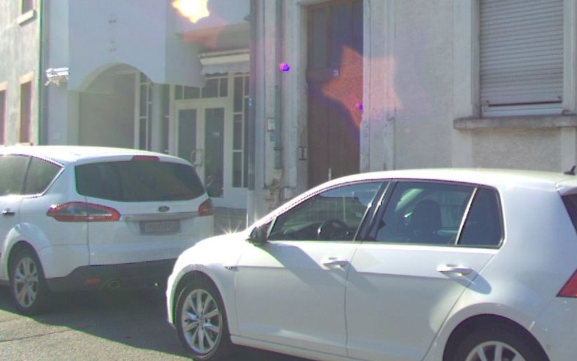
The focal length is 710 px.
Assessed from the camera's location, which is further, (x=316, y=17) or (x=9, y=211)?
(x=316, y=17)

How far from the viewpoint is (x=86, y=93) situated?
16962 millimetres

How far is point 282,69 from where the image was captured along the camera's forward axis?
417 inches

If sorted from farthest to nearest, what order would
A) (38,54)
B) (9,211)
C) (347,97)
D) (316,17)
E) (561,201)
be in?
(38,54), (316,17), (347,97), (9,211), (561,201)

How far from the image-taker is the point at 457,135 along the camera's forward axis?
27.0 ft

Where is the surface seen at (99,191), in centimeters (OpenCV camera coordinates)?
(-173, 9, 722)

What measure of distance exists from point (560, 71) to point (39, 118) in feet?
40.5

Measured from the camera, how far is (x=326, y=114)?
1027 cm

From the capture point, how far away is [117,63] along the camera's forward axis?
14.7 m

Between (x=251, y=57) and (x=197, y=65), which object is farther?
(x=197, y=65)

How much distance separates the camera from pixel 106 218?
716 centimetres

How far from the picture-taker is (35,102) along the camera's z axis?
17.1 meters

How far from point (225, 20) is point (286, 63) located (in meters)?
1.68

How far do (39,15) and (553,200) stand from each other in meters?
15.2

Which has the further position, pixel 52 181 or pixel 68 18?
pixel 68 18

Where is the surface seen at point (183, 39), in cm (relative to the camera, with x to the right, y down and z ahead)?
(-174, -236, 1260)

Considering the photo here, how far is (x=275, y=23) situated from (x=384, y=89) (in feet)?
7.97

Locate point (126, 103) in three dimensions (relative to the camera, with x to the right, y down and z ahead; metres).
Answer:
(-3.68, -1.78, 17.65)

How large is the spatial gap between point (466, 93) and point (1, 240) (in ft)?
16.9

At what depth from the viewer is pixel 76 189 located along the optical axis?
7.18 metres

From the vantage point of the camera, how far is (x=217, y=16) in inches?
459

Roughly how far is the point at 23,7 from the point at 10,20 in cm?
82

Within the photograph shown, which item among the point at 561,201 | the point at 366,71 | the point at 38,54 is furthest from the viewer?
the point at 38,54
